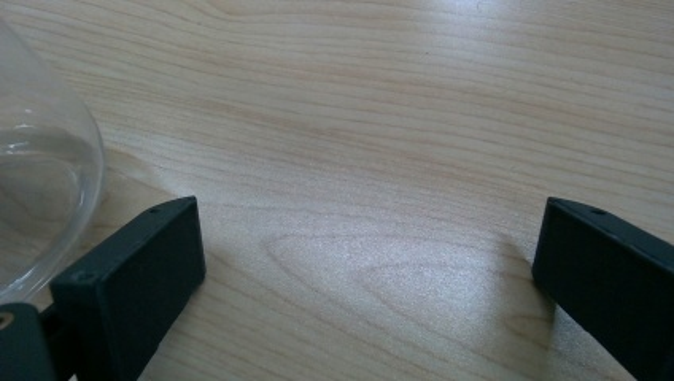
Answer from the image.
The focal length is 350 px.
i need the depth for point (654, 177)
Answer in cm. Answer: 11.0cm.
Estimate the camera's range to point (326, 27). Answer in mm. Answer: 144mm.
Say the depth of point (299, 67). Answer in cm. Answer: 13.4cm.
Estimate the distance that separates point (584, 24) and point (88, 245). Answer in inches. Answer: 7.9in.
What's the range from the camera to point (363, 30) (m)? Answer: 0.143m.
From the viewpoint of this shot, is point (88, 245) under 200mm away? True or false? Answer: True.
